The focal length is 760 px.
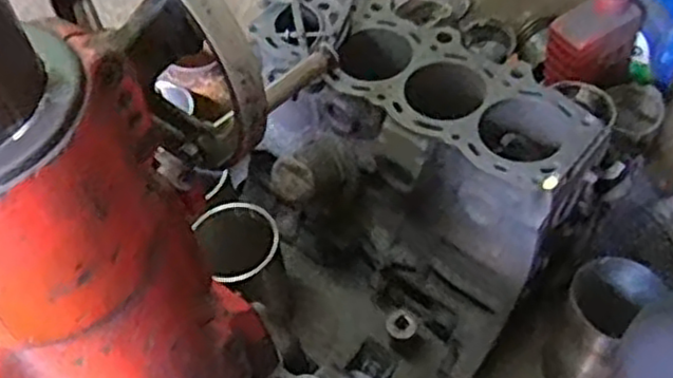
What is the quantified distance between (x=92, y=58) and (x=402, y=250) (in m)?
0.645

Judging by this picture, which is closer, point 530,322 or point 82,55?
point 82,55

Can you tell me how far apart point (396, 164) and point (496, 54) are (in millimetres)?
169

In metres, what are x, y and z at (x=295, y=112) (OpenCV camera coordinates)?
(-0.050, -0.093, 0.928)

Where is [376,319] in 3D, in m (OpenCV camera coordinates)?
(0.051, 0.165, 0.968)

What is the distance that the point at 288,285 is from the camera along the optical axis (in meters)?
0.955

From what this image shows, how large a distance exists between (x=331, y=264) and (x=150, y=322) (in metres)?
0.641

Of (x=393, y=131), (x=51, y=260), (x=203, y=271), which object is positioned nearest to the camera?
(x=51, y=260)

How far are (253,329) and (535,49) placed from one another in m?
0.744

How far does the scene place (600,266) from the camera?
0.791 metres

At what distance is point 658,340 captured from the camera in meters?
0.425

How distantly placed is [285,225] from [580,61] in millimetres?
447

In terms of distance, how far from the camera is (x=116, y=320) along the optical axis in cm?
32.7

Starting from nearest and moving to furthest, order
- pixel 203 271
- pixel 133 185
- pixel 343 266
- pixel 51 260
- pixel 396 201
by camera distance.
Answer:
pixel 51 260
pixel 133 185
pixel 203 271
pixel 396 201
pixel 343 266

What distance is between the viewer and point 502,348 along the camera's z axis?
901 millimetres

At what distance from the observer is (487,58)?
82.2 centimetres

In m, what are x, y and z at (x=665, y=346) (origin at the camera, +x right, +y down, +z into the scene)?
(0.181, 0.087, 0.420)

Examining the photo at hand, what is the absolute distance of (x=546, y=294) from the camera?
36.24 inches

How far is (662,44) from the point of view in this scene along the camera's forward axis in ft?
3.434

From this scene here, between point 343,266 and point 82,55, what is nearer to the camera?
point 82,55

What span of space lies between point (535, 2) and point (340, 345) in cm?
72.7

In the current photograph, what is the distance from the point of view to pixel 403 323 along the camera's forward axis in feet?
2.859
